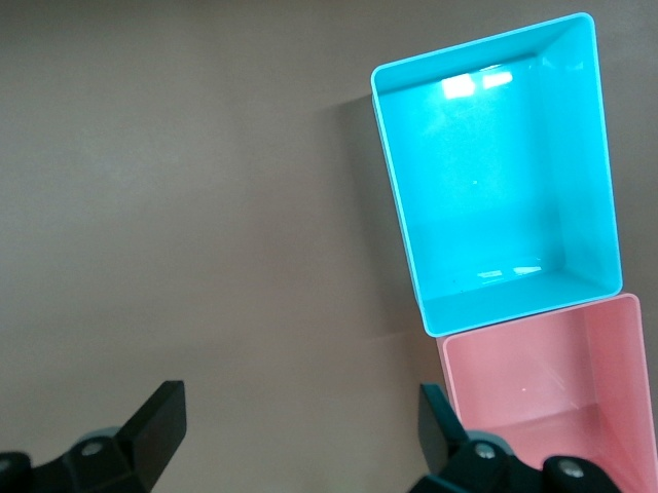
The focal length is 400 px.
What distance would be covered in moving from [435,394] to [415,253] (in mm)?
438

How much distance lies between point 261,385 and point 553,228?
480 millimetres

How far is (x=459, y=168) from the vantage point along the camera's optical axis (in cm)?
54.0

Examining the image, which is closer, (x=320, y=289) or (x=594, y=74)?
(x=594, y=74)

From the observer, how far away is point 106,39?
0.52 m

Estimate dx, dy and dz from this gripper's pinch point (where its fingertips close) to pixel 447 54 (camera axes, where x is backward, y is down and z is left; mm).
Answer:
(-266, -270, -137)

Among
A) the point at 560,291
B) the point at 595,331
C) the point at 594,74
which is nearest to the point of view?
the point at 594,74

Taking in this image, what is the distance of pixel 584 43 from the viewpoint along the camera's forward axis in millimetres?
430

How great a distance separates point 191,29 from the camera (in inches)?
20.14

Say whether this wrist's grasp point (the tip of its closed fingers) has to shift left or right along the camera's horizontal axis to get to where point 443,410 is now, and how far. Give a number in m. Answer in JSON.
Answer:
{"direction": "right", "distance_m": 0.046}

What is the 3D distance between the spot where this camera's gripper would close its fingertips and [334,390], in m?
0.46

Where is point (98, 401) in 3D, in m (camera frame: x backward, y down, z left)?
(-0.602, 0.234, 0.356)

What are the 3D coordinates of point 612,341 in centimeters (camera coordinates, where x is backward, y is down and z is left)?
(-53.1, 12.6, -37.8)

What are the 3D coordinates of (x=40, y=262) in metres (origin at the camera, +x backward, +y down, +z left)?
(-0.566, 0.020, 0.418)

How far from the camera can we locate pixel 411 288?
571mm

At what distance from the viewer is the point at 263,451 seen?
2.020ft

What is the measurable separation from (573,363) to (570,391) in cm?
4.7

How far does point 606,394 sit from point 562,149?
0.36 m

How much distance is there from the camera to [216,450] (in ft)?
2.02

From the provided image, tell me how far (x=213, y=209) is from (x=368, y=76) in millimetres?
275

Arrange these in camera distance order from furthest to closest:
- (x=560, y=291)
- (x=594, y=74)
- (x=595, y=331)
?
(x=595, y=331) > (x=560, y=291) > (x=594, y=74)

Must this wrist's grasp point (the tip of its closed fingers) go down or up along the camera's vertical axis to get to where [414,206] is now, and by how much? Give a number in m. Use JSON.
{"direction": "up", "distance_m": 0.117}

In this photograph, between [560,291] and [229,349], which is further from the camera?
[229,349]

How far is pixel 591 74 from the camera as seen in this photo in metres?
0.43

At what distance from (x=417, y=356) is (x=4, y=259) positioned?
61.5 cm

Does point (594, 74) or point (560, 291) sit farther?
point (560, 291)

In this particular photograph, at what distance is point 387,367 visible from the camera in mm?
591
